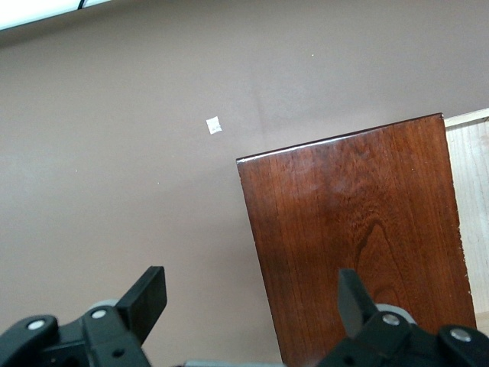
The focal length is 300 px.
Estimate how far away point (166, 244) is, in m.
0.62
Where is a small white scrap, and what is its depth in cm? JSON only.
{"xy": [215, 126], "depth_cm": 58.2}
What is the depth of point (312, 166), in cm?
37.0
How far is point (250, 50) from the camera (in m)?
0.56
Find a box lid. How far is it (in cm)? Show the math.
Location: (359, 230)
Edges: (259, 265), (458, 219)
Span in the image = √((458 − 259)² + (265 − 219)²) = 204 px
True span ≈ 25.3 cm
Distance = focal length × true span / span in the image = 300 × 25.3 / 204 = 37.2 cm
